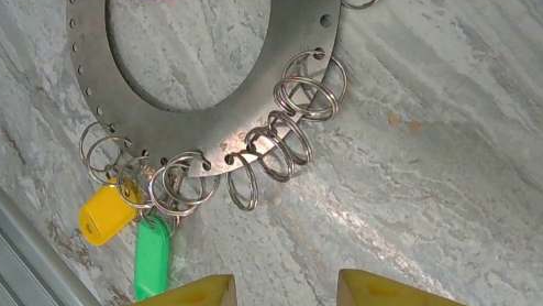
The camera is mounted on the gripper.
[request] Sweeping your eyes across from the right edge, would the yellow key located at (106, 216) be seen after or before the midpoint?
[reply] After
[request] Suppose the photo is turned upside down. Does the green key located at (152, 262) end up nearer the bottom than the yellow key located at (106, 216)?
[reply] No
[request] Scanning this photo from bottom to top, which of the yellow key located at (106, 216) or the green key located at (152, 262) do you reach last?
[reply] The yellow key
